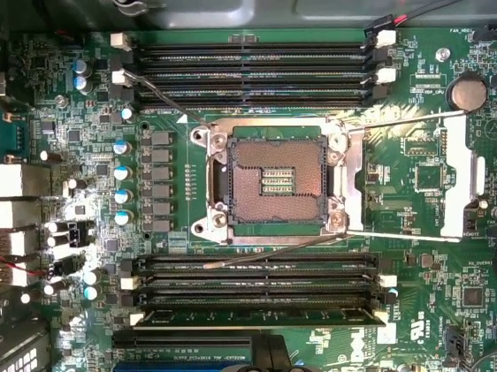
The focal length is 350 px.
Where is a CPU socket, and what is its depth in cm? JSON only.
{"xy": [277, 182], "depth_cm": 21.0}
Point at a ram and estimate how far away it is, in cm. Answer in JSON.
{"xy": [260, 315], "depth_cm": 20.0}
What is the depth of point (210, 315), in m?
0.199
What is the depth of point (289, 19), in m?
0.199
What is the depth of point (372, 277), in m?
0.202
